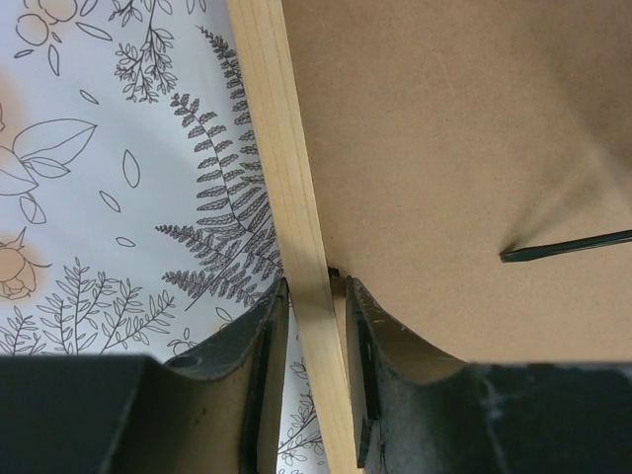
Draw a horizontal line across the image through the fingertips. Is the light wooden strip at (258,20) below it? No.
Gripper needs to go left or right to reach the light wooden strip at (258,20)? My answer: left.
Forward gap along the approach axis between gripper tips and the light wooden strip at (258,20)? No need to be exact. Around 4 centimetres to go.
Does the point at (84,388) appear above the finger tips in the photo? No.
